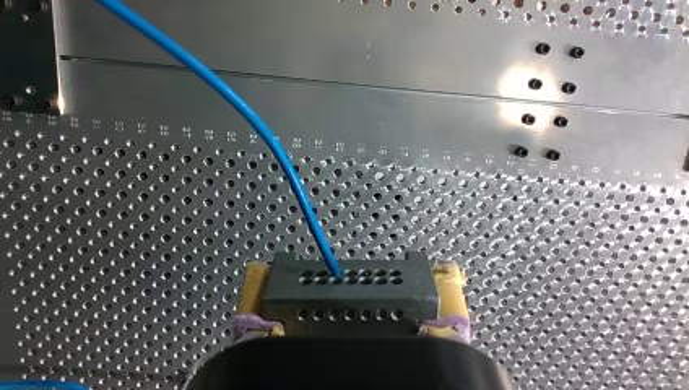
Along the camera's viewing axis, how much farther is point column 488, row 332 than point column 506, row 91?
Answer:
About 0.076 m.
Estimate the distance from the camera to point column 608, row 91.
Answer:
The depth is 0.436 m.
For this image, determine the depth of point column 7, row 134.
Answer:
0.441 m or so.
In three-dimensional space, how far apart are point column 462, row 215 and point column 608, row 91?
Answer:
I get 0.167 m.
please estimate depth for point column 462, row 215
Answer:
That's 0.471 m.
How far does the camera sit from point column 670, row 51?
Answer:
Maybe 0.426 m.
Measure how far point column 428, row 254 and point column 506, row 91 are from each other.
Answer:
The distance is about 0.168 m.
